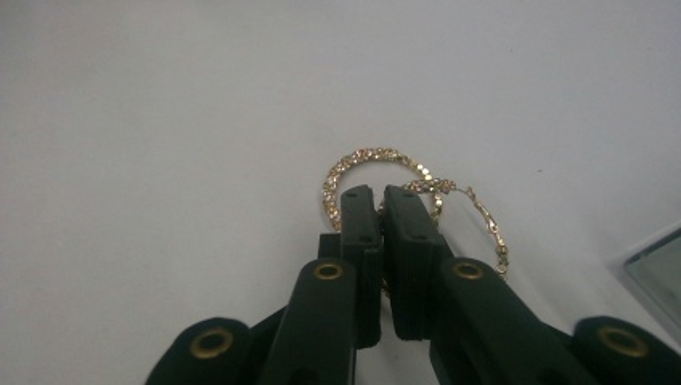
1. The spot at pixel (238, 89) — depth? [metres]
0.16 m
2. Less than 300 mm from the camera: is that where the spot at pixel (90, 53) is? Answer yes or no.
Yes
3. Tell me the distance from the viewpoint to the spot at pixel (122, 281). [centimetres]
11 cm
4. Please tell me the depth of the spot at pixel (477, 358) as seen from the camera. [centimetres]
5 cm
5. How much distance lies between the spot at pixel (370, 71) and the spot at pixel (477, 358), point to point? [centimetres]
15 cm
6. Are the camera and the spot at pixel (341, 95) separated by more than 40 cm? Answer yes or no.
No
